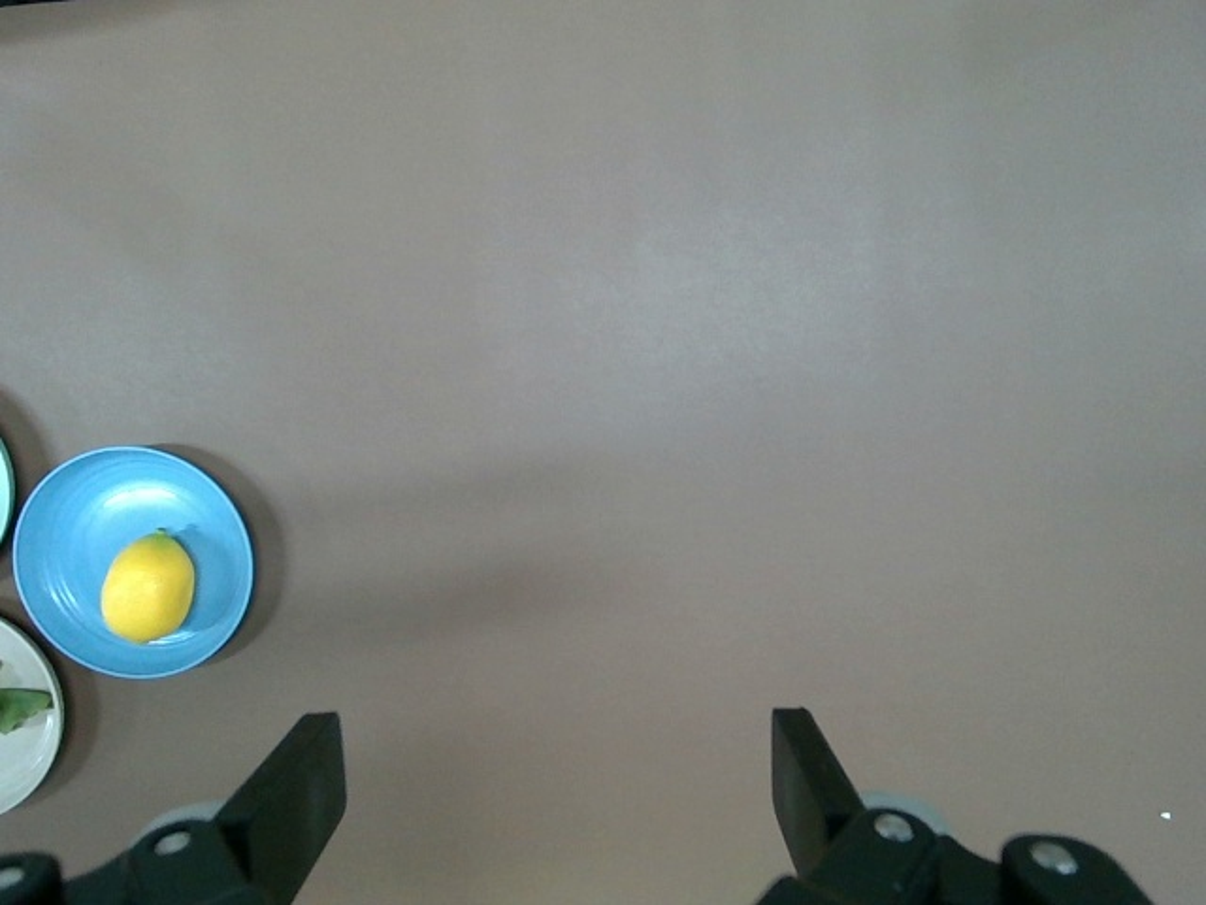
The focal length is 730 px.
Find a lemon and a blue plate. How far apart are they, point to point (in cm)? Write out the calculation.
Lemon: at (149, 587), depth ≈ 57.6 cm
Blue plate: at (76, 511), depth ≈ 62.0 cm
Difference across the image ≈ 10.7 cm
Depth difference = 62.0 - 57.6 = 4.4 cm
Straight-line distance = √(difference across the image² + depth difference²) = √(10.7² + 4.4²) = 11.6 cm
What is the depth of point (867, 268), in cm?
60.7
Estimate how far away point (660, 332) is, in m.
0.614
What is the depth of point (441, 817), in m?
0.663
